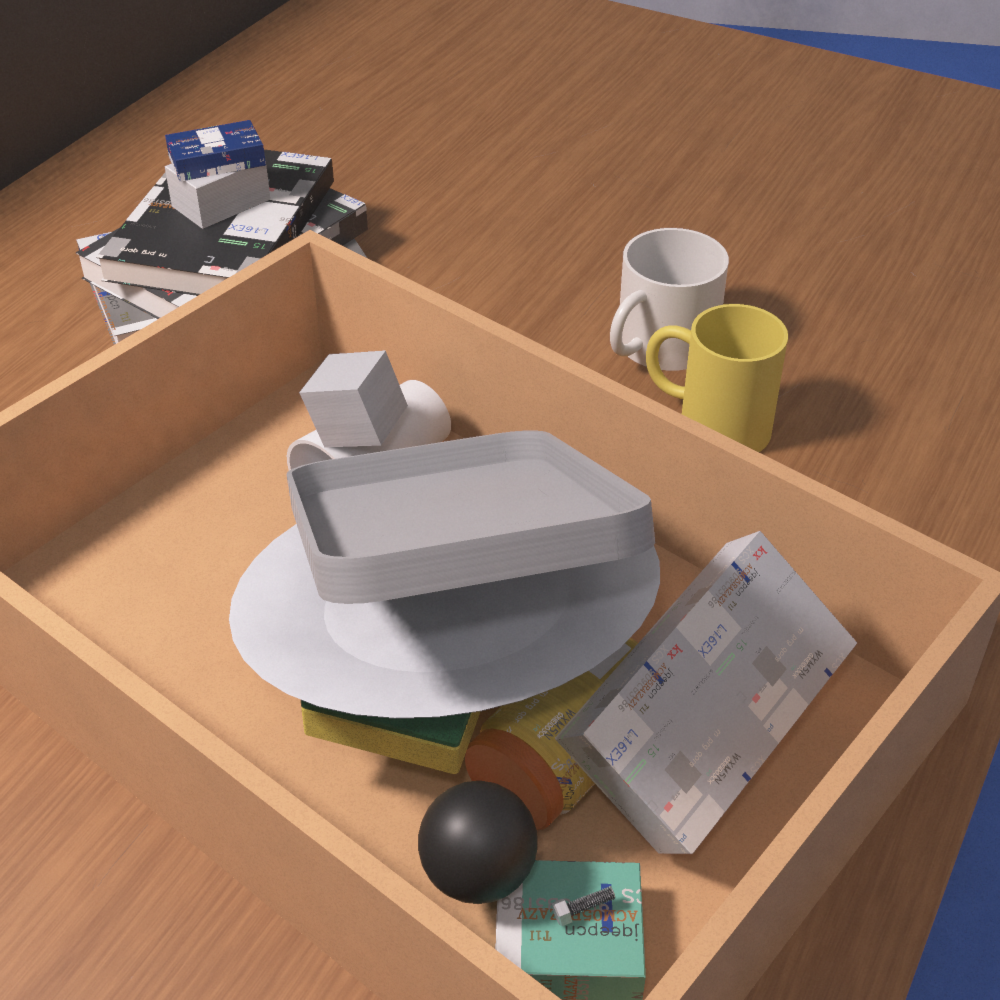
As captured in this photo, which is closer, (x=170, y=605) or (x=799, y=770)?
(x=799, y=770)

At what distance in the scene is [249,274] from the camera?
1095 millimetres

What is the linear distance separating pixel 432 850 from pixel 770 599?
25.8 centimetres

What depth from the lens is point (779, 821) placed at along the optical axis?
2.863 ft

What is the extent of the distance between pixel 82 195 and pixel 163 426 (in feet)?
1.40

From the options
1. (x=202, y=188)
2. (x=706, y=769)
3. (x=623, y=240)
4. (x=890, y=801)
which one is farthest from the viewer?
(x=623, y=240)

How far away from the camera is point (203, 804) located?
0.81 meters

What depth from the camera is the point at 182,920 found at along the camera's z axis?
827 millimetres

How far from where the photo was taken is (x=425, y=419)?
1063mm

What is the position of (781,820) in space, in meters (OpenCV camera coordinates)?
(0.172, 0.196, 0.873)

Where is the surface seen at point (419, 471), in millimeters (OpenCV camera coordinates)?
(-55, -20, 978)

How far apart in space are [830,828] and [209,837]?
35.6cm

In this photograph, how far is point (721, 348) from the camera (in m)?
1.13

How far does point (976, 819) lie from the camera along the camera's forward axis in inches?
68.35

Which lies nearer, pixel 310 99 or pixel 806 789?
pixel 806 789

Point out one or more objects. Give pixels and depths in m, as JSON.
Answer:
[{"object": "ball", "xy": [477, 842], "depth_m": 0.761}, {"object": "tray", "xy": [459, 508], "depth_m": 0.868}]

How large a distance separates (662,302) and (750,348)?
8.3 cm

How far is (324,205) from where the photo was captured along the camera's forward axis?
1.29 metres
